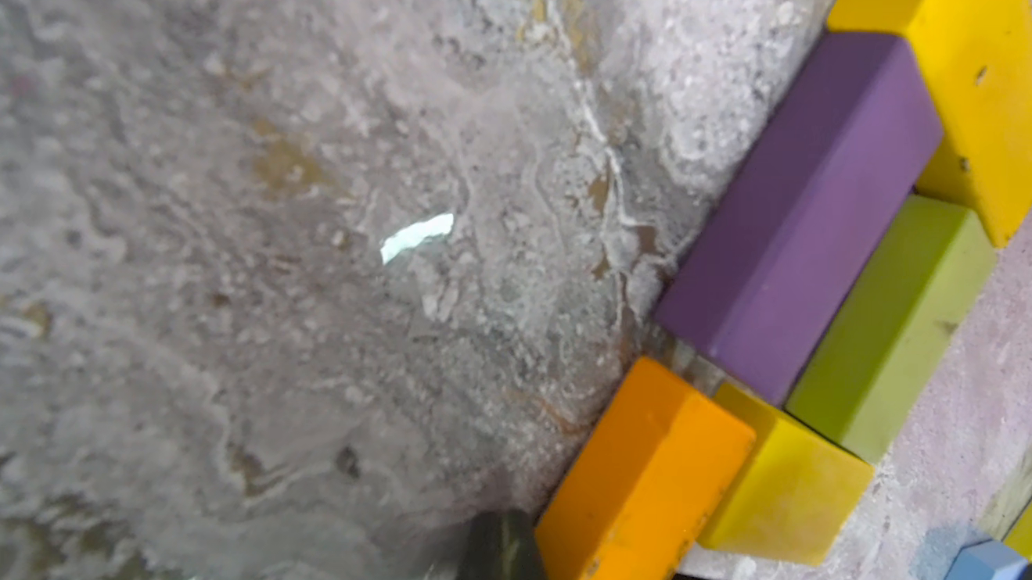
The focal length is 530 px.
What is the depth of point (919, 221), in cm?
12.8
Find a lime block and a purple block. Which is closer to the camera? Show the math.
Lime block: pixel (893, 327), depth ≈ 12.4 cm
Purple block: pixel (806, 215), depth ≈ 8.9 cm
Comparison: 8.9 < 12.4
Answer: purple block
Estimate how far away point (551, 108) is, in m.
0.076
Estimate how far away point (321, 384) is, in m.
0.072
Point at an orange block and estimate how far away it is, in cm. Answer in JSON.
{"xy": [642, 491], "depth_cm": 9.1}
